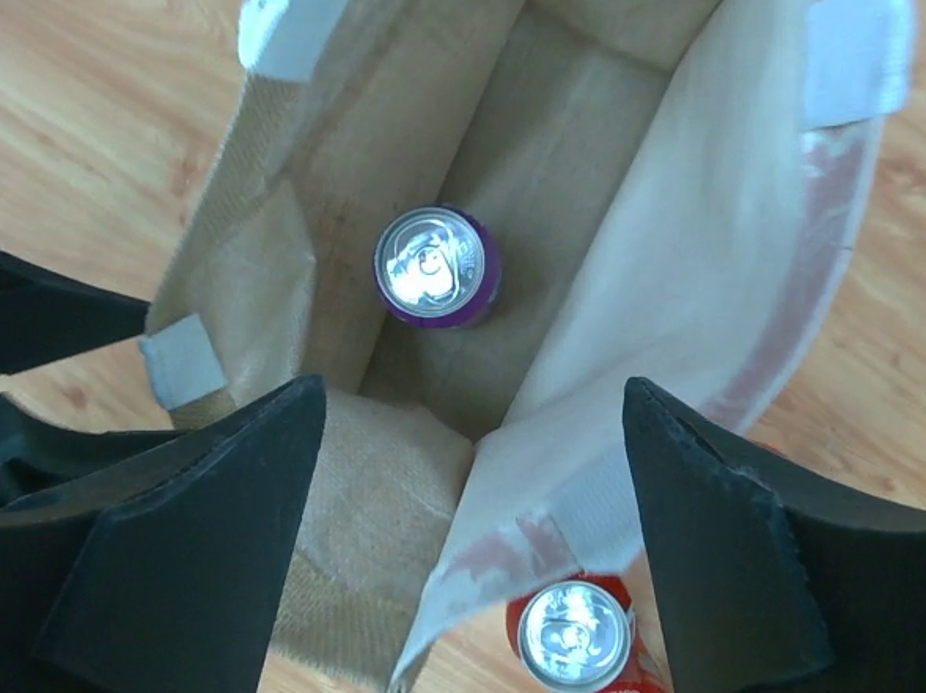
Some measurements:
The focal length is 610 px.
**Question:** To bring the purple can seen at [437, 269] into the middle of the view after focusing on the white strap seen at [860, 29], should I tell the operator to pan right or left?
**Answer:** left

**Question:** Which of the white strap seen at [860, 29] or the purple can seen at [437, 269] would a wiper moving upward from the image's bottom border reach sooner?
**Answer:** the purple can

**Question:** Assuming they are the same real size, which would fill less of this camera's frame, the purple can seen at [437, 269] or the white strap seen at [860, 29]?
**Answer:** the purple can

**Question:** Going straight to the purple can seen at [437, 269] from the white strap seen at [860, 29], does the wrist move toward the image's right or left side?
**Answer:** left

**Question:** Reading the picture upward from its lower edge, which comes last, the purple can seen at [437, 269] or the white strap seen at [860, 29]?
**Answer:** the white strap

